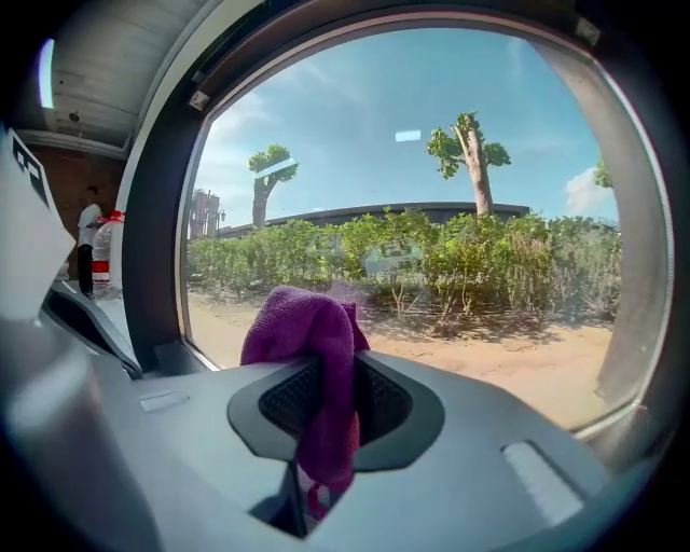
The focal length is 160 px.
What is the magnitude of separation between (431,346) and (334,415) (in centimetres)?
76.1

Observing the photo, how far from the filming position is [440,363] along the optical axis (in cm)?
51.9

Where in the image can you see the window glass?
[431, 194]

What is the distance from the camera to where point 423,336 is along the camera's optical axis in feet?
2.563

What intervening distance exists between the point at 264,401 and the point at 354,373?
2.31 inches

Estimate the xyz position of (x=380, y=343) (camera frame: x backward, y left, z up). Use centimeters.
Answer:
(-73.9, -17.7, -34.4)

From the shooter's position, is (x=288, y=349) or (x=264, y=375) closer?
(x=264, y=375)

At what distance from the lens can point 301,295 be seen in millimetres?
102

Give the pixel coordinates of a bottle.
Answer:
(105,249)

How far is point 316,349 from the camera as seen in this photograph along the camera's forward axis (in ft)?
0.306

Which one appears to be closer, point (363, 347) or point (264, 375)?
point (264, 375)

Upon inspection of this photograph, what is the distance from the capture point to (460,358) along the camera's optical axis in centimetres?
53.3

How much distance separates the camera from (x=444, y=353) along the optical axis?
0.598 m

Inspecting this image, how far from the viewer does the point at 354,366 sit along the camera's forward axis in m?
0.094

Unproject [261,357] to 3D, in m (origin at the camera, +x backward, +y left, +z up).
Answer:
(-0.085, 0.049, -0.051)

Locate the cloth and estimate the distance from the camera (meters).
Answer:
[333, 361], 0.091 meters

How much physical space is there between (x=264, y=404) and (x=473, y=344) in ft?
3.061

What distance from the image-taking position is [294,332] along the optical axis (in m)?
0.093

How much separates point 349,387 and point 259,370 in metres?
0.057
